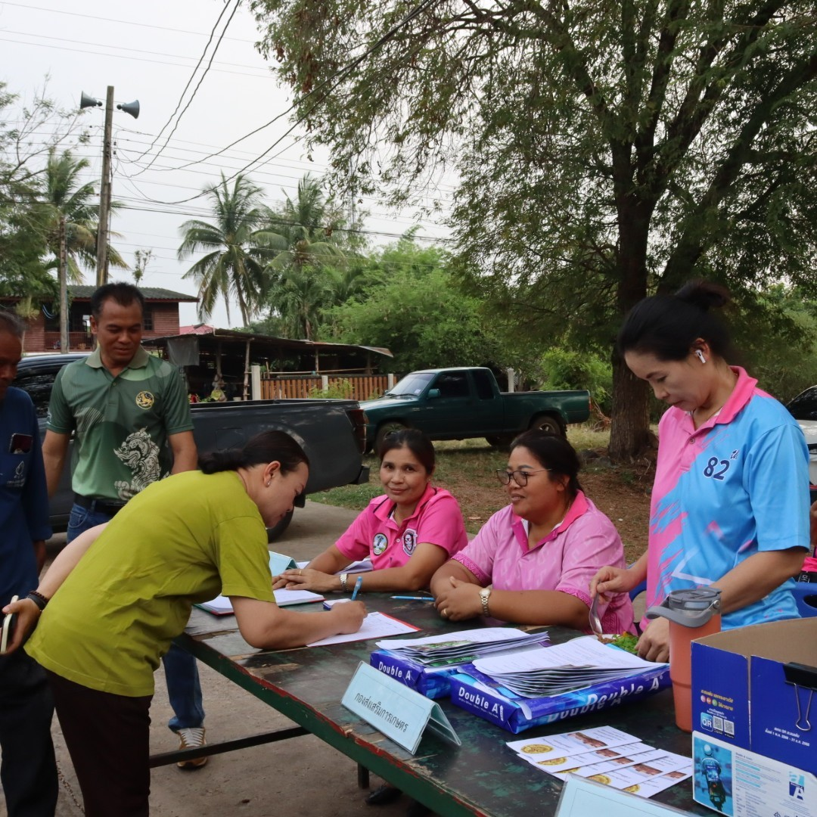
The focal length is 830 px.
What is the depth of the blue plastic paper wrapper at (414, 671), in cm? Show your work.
Endpoints: (370, 654), (457, 672)
Physical span ≈ 19.6 cm
Span in pixels = √((457 - 370)² + (672 - 654)²) = 89 px
Depth = focal length · physical span / span in pixels = 830 · 19.6 / 89 = 182.8 cm
